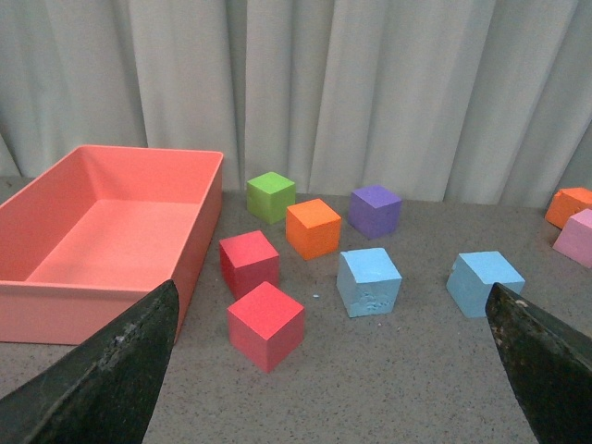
In camera coordinates, the point at (518, 14) has a depth of 554 millimeters.
In this image, the depth of the point at (141, 424) is roughly 82 millimeters.
The camera sees the point at (249, 318) at a depth of 377 millimeters.
The point at (199, 178) is at a depth of 637 millimeters.
Seen from the camera, the point at (361, 103) lies at a depth of 618 millimeters.
From the lens, the point at (537, 18) is about 546 millimeters away.
